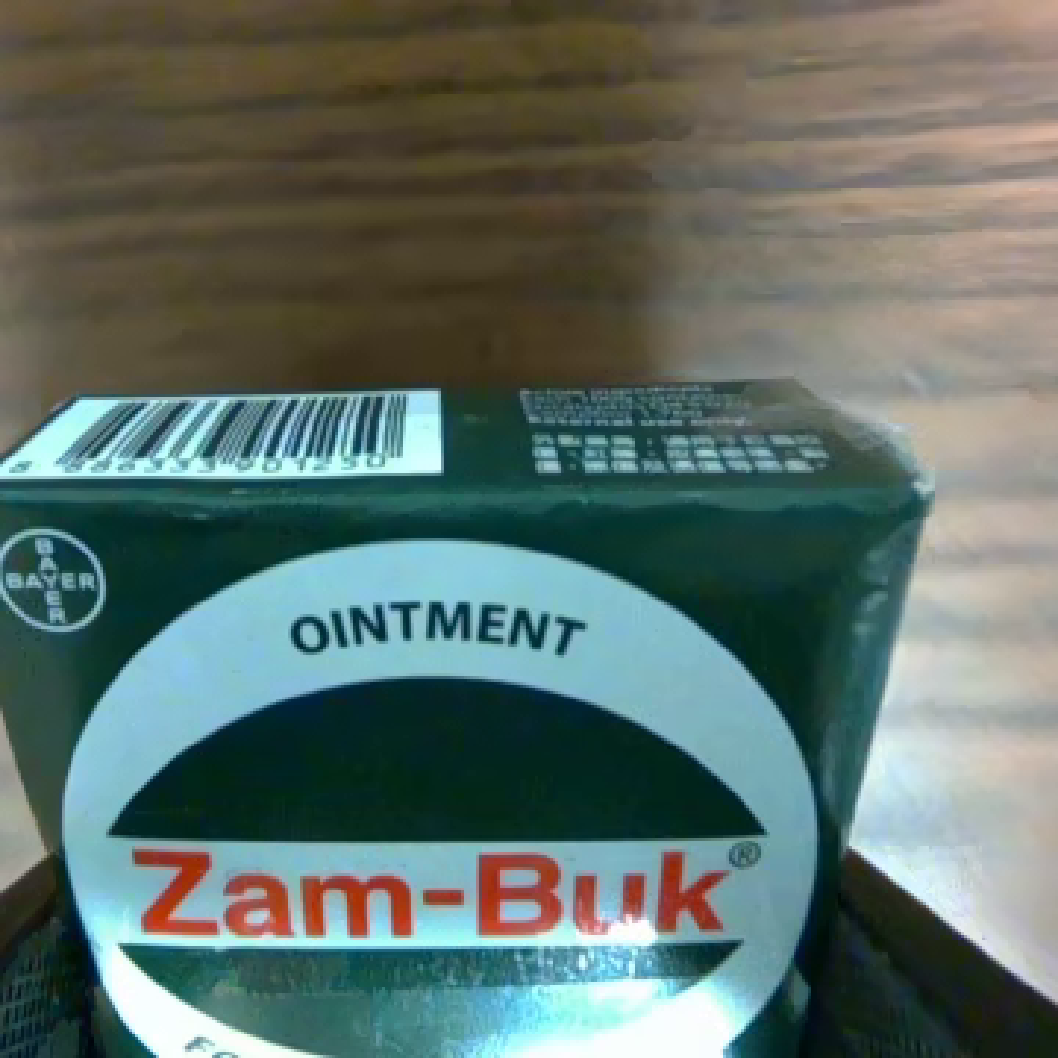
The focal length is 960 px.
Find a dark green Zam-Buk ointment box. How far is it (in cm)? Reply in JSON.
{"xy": [448, 739], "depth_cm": 6.5}
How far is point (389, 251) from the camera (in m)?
0.10
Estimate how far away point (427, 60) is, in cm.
9.5
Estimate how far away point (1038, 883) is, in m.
0.14
